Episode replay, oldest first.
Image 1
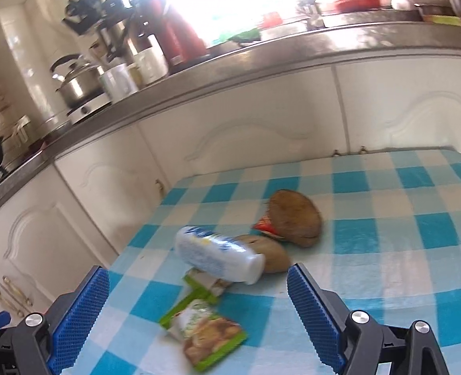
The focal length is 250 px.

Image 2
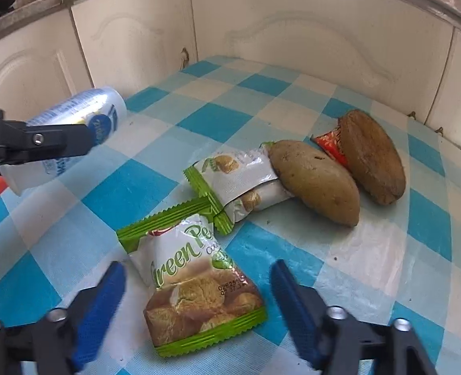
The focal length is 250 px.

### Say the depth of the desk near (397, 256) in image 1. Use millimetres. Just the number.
210

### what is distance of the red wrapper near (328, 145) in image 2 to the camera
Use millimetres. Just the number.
189

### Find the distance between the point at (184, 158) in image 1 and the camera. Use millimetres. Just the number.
520

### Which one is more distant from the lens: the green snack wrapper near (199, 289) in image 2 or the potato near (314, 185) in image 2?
potato

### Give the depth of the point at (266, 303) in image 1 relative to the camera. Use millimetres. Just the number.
224

